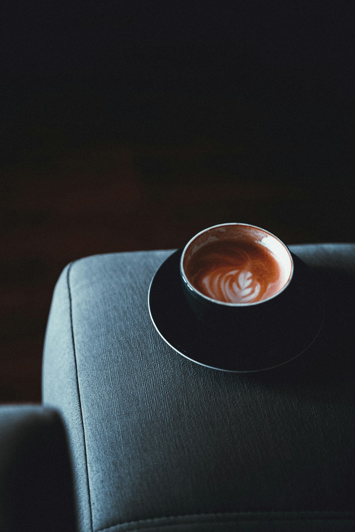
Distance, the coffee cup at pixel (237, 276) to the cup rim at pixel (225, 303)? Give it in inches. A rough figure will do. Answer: ~3 in
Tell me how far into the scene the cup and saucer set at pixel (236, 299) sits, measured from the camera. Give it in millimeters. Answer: ~484 mm
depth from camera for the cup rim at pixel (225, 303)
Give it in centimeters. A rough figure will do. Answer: ~44 cm
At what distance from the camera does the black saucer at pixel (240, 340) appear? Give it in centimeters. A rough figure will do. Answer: ~46 cm
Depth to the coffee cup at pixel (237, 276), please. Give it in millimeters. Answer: ~505 mm
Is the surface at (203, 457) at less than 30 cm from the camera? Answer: no
